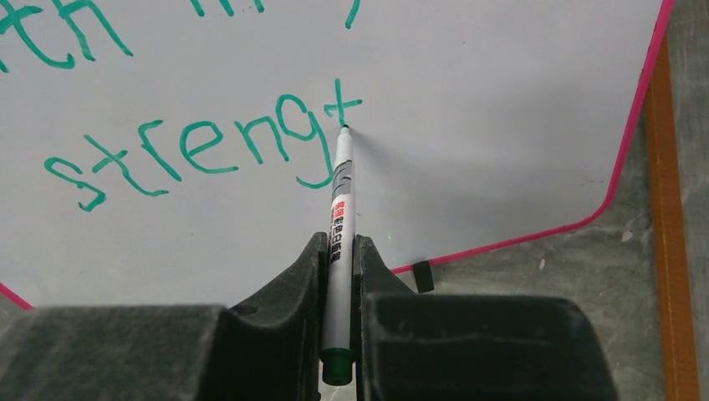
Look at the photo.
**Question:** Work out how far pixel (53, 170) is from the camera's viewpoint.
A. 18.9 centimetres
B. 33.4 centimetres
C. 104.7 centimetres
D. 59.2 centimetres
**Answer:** A.

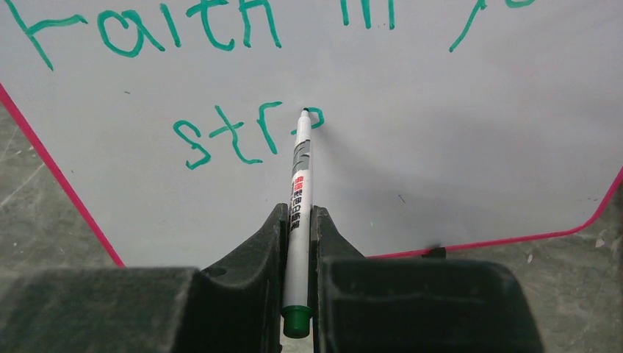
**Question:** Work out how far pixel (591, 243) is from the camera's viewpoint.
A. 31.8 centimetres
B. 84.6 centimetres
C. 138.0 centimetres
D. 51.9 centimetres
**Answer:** A.

